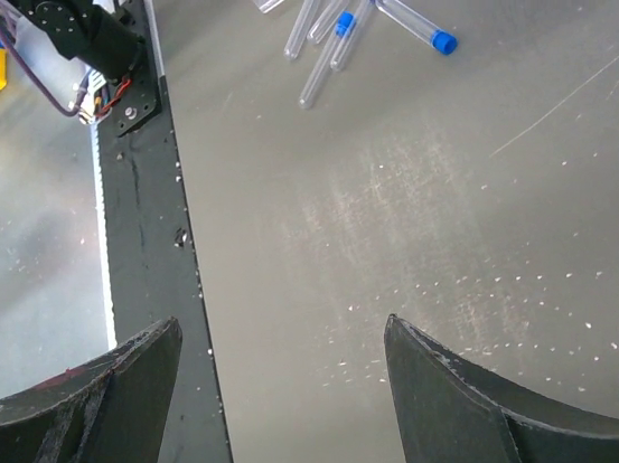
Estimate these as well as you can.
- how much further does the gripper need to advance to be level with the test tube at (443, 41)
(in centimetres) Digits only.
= 25.6
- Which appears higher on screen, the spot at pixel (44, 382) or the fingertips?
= the fingertips
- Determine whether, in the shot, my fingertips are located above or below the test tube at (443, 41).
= below
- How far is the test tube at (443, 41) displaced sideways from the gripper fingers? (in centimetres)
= 11.6 right
